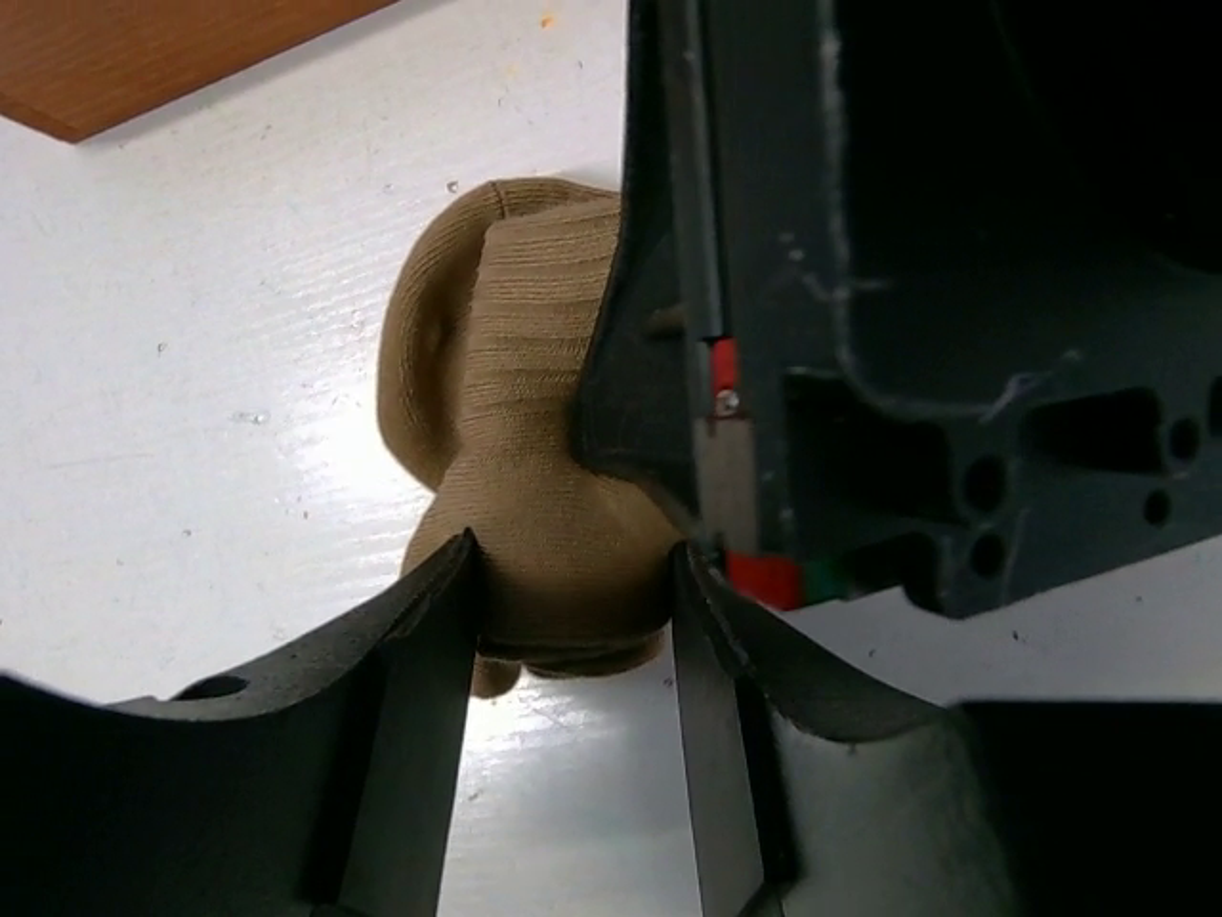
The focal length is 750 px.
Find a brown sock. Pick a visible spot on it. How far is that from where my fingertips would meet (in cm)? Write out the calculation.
Where the fingertips would meet: at (578, 552), depth ≈ 14.9 cm
Brown sock: at (499, 295), depth ≈ 13.6 cm
Ahead = object depth - fingertip depth = 13.6 - 14.9 = -1.3 cm
Right of the fingertips ≈ -1.4 cm
Down from the fingertips ≈ -4.8 cm
Total distance = sqrt(ahead^2 + right^2 + down^2) = sqrt((-1.3)^2 + (-1.4)^2 + (-4.8)^2) = 5.2 cm
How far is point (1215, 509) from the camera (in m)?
0.06
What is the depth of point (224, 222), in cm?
18.9
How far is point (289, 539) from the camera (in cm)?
18.7
